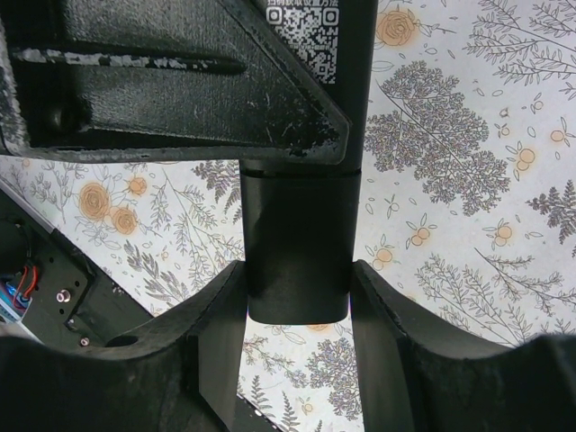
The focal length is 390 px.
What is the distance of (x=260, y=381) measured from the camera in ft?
1.217

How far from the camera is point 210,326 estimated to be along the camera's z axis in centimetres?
8.7

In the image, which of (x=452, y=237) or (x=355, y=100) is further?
(x=452, y=237)

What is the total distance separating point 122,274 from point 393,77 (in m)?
0.322

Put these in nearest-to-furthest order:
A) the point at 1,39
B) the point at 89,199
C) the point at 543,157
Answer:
the point at 1,39, the point at 543,157, the point at 89,199

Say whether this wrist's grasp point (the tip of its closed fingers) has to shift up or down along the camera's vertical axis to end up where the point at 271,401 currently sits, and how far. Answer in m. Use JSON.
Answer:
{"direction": "down", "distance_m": 0.158}

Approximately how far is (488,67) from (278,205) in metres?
0.250

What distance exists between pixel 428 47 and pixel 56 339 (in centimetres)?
47.7

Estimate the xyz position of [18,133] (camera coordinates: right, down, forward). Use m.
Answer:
(-0.060, -0.018, 0.089)

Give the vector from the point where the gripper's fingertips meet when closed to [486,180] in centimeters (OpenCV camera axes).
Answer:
(15.0, -4.8, 14.8)

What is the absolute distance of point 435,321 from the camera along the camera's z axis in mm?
85

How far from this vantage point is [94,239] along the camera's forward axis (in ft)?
1.351

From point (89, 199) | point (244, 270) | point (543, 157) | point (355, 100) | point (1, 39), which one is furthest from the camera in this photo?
point (89, 199)

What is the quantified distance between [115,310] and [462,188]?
35.8cm

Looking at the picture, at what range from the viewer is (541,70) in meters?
0.279

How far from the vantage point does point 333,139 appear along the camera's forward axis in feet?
0.348

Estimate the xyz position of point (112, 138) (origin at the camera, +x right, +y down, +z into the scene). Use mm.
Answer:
(-45, -20, 101)

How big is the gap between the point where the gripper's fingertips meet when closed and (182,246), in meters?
0.256

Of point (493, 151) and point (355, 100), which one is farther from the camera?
point (493, 151)

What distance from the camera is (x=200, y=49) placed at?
9.5 cm

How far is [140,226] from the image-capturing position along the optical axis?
1.291ft

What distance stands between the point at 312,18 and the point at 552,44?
0.267 metres

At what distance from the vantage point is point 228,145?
0.105 metres

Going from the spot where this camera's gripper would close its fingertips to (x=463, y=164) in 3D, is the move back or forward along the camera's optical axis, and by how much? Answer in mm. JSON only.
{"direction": "forward", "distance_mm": 152}

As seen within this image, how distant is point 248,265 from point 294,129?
0.180 feet

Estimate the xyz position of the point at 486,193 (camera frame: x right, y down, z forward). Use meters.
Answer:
(0.155, -0.018, 0.298)
